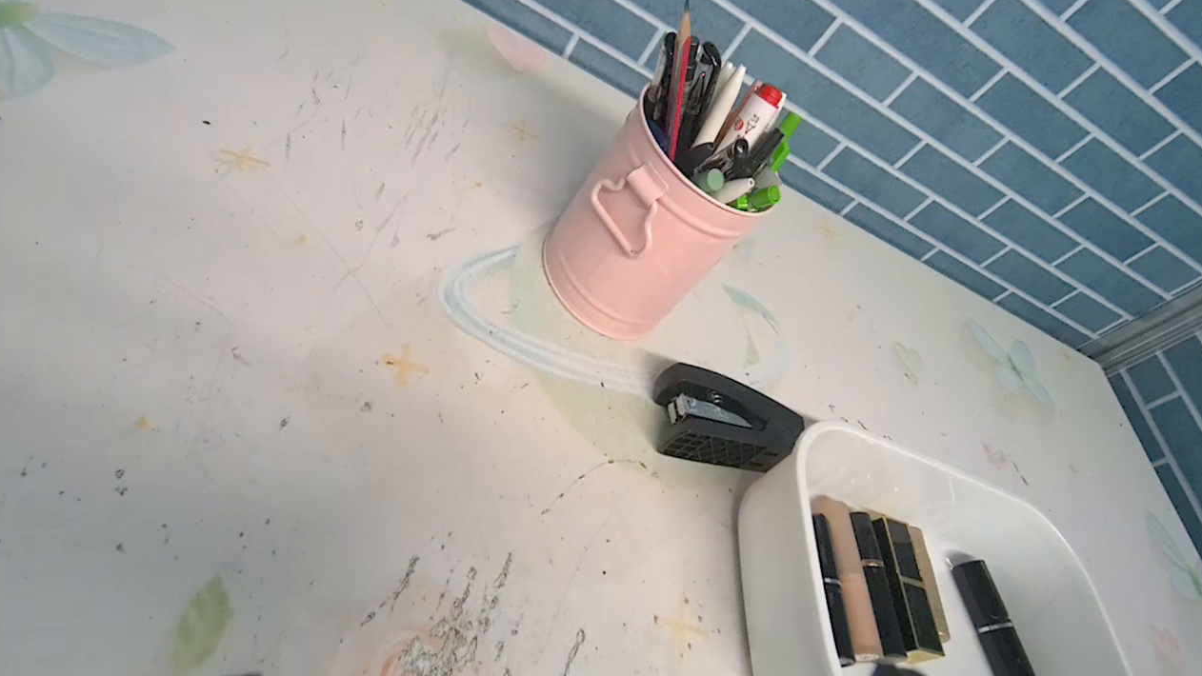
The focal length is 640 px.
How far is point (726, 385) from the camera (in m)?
0.387
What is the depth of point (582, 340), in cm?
38.4
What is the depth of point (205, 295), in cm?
28.9
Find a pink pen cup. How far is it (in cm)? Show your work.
Position in the image: (637, 238)
Opposite edges: (580, 188), (694, 287)
Apparent span = sqrt((694 - 580)**2 + (287 - 188)**2) = 151 px
Physical span ~ 8.4 cm
Distance = focal length * physical span / apparent span = 640 * 8.4 / 151 = 35.6 cm
